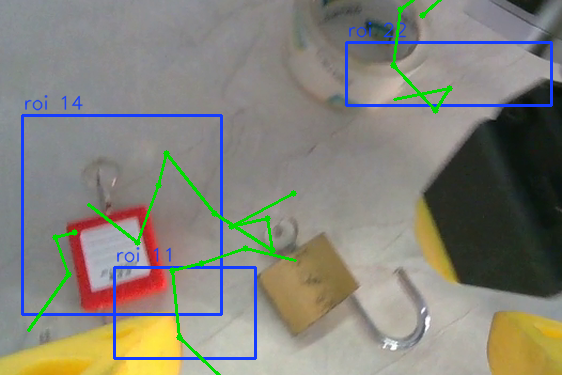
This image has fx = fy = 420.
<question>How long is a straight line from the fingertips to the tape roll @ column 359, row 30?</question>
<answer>295 mm.</answer>
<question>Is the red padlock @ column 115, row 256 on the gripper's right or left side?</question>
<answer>Left.</answer>
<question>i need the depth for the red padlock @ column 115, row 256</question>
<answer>209 mm.</answer>
